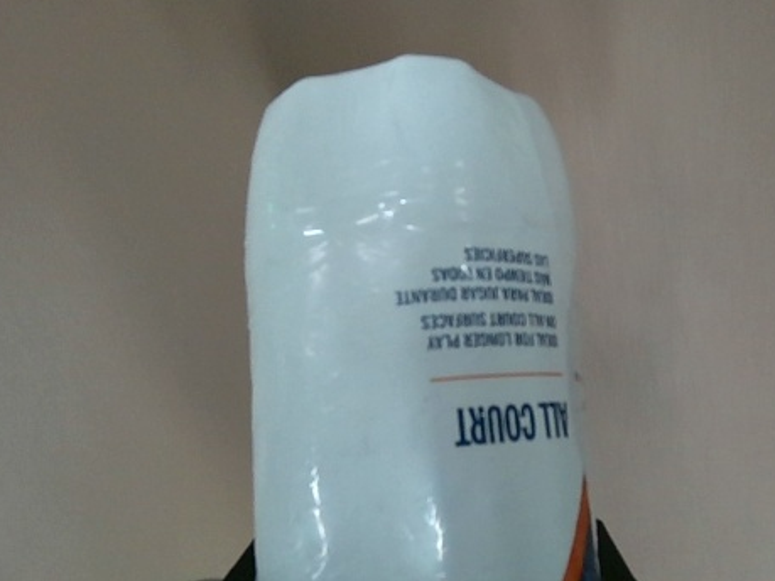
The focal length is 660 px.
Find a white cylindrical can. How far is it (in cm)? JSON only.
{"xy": [428, 575], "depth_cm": 10.6}
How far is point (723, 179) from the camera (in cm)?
23.3
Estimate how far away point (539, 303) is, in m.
0.122
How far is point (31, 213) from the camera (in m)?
0.264
